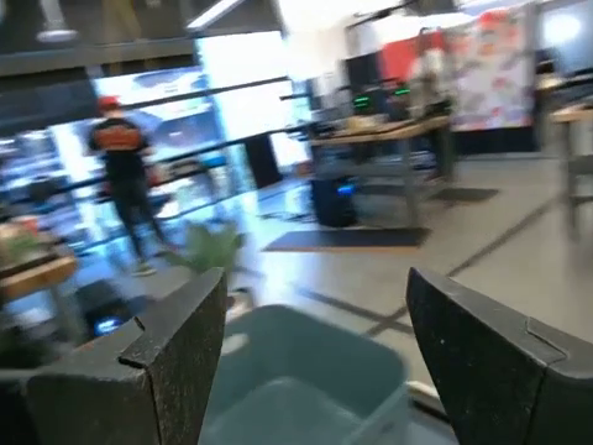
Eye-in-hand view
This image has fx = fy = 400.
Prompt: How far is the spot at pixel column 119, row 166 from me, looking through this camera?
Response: roughly 3581 millimeters

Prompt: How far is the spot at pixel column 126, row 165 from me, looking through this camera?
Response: roughly 3600 millimeters

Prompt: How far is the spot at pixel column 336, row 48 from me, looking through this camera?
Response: roughly 4435 millimeters

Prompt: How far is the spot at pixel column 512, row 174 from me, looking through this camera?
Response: roughly 4160 millimeters

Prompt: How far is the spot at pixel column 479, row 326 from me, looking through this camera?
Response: roughly 75 millimeters

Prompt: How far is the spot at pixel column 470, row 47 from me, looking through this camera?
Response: roughly 4136 millimeters

